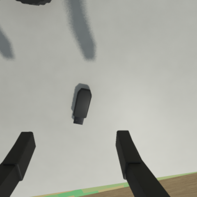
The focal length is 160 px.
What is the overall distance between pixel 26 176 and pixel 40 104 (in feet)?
0.485

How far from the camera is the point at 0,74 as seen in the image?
0.165 m

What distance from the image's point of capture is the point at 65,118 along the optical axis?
0.198m

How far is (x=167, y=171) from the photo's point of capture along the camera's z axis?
0.255 m

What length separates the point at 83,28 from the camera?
148mm

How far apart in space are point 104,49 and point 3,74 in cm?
11.5

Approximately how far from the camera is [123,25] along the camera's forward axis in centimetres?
14.9

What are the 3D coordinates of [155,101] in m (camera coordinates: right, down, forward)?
(0.067, 0.004, 0.191)

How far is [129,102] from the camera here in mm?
190

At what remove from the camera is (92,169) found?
0.247 meters

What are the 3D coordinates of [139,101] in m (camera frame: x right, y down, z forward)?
(0.048, 0.004, 0.190)

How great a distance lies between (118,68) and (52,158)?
0.166 meters

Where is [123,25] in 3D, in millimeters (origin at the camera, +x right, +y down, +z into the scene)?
(23, -68, 149)

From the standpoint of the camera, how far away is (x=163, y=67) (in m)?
0.171

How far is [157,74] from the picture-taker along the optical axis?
17.5 cm
